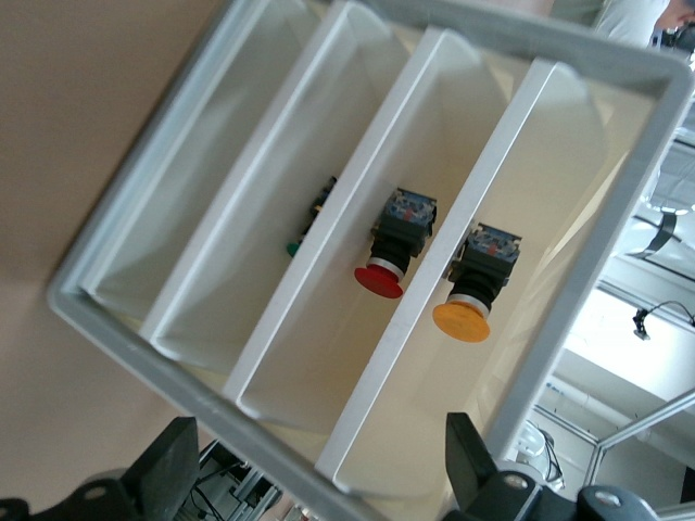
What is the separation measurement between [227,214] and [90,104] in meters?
0.105

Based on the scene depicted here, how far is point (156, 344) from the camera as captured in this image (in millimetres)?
254

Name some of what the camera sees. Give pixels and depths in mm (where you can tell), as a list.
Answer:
- red cap [379,281]: 299 mm
- topmost drawer [521,271]

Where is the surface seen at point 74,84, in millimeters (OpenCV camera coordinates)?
(-159, -104, 240)

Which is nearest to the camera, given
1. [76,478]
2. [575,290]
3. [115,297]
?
[575,290]

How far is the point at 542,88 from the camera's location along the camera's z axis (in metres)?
0.230

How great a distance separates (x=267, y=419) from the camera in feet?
0.784

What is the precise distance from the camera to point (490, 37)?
0.242 metres

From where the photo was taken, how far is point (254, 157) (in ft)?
0.853

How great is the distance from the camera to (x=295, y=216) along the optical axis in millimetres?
339

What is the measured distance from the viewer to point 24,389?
309 millimetres

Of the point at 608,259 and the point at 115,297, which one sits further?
the point at 115,297

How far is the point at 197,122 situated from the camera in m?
0.296

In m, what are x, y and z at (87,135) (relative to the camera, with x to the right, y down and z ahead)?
(-0.164, -0.081, 0.260)

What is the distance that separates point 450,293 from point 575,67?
5.89 inches

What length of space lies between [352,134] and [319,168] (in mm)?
44

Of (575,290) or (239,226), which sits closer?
(575,290)

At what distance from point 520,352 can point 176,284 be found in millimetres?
201
